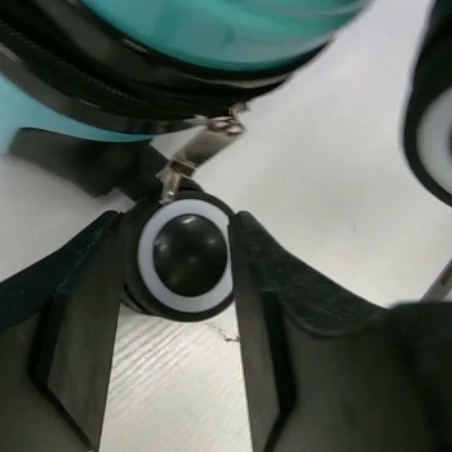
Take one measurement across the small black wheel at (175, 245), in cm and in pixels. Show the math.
Actual size: about 4.6 cm
Edge pixels: (175, 198), (177, 321)
Size in the image = sqrt((177 - 175)^2 + (321 - 198)^2) = 123 px
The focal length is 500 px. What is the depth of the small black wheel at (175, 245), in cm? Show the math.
Depth = focal length * actual size / size in the image = 500 * 4.6 / 123 = 18.7 cm
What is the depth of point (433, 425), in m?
0.032
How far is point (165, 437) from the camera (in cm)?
22.8
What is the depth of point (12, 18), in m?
0.114
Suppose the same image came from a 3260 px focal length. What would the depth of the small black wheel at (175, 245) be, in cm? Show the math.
Depth = focal length * actual size / size in the image = 3260 * 4.6 / 123 = 121.9 cm
